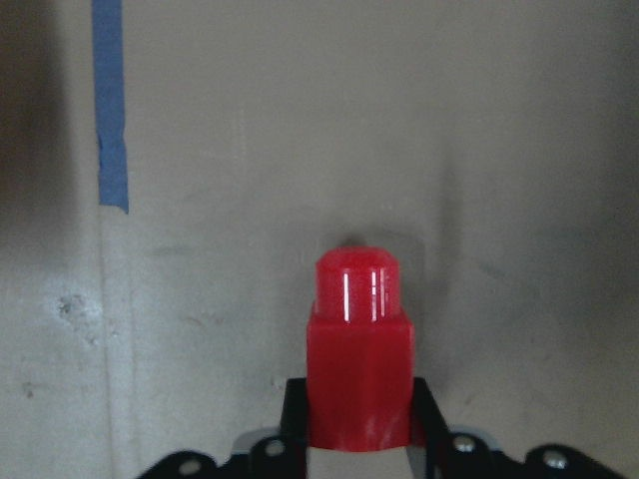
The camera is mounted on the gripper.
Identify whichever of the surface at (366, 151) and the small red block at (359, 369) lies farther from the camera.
the surface at (366, 151)

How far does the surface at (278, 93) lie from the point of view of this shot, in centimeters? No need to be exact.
roughly 15 cm

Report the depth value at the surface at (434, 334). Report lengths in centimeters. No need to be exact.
roughly 16 cm

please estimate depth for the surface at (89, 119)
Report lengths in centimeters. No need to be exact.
roughly 15 cm

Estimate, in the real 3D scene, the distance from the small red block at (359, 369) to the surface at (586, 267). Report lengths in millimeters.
roughly 88 mm

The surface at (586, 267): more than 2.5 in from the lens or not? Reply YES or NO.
YES

